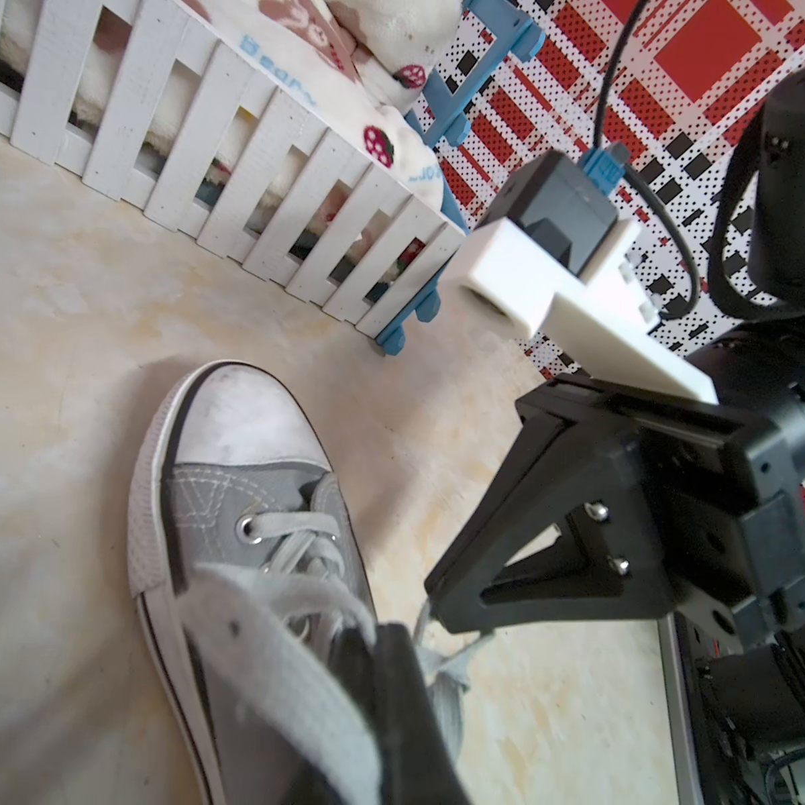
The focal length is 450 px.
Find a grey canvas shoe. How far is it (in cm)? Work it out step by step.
Position in the image: (247, 454)
Endpoints: (144, 628), (361, 563)
Span in the image = √((361 − 144)² + (628 − 563)²) = 227 px
Real span ≈ 7.6 cm
Depth = focal length × real span / span in the image = 450 × 7.6 / 227 = 15.1 cm
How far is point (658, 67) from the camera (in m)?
0.504
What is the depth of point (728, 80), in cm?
48.2
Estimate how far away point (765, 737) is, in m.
0.335
